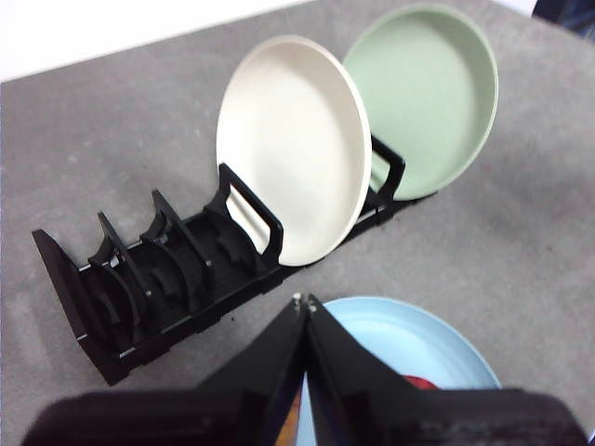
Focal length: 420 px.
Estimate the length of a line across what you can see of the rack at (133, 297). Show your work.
Physical size: about 17.6 cm
Edges: (65, 311), (276, 219)
Size in pixels = sqrt((276 - 65)^2 + (311 - 219)^2) = 230 px
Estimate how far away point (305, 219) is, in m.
0.40
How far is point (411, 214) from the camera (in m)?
0.49
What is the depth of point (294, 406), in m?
0.11
